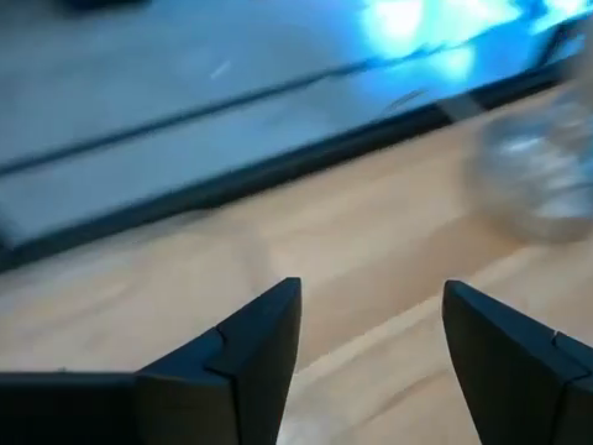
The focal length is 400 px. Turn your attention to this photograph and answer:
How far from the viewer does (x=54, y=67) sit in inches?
68.64

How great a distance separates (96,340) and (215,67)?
1.654 m

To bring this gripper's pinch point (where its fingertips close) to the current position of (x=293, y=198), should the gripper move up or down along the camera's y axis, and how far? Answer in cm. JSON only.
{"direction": "up", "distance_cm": 4.1}

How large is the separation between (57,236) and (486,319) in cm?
31.0

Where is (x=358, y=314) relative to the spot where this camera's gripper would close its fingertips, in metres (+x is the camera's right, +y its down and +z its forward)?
(0.023, 0.044, 0.166)

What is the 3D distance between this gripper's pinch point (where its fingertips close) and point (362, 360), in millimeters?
163

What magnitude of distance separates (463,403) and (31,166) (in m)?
1.526

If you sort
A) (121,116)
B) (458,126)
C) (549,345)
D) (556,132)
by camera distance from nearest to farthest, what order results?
(549,345) → (556,132) → (458,126) → (121,116)

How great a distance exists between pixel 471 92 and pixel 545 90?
0.113 meters

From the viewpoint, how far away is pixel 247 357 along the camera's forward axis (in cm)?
6.5

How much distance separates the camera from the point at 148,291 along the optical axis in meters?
0.290

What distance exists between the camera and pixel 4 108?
1584 millimetres

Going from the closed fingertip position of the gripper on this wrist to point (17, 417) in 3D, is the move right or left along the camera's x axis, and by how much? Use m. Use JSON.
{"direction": "left", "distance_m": 0.046}

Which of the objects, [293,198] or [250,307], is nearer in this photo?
[250,307]

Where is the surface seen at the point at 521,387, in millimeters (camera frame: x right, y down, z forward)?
(38, 28, 64)

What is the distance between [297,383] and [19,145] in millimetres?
1586

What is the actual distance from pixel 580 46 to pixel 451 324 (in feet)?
0.822

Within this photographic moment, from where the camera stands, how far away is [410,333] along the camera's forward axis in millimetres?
264

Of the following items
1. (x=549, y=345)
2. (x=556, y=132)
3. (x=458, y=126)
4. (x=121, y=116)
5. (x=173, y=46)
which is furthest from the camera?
(x=173, y=46)

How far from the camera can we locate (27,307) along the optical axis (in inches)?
11.21

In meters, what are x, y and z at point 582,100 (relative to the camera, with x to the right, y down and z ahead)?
(0.201, -0.086, 0.262)

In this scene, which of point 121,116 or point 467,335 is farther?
point 121,116

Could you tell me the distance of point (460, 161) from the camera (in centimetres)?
36.8

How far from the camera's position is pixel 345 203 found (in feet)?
1.108

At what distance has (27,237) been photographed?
11.99 inches

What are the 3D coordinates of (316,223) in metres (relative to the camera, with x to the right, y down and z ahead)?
(0.017, 0.001, 0.325)

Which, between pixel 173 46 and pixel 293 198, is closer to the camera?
pixel 293 198
